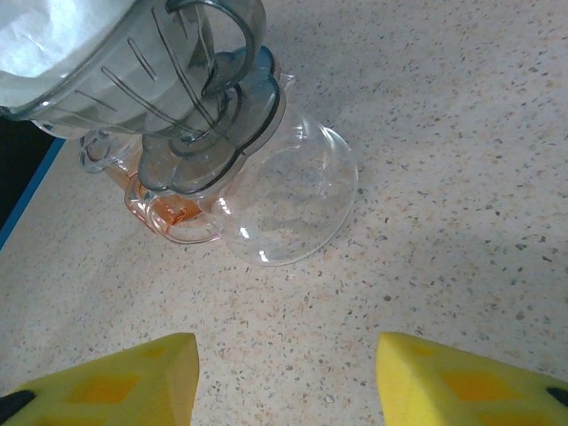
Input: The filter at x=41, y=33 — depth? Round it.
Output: That's 11 centimeters.
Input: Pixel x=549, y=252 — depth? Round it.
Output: That's 18 centimeters.
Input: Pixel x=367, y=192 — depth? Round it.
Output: That's 25 centimeters.
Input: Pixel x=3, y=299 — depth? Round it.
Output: That's 45 centimeters.
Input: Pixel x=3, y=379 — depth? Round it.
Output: That's 37 centimeters.
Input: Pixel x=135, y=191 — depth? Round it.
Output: That's 26 centimeters.
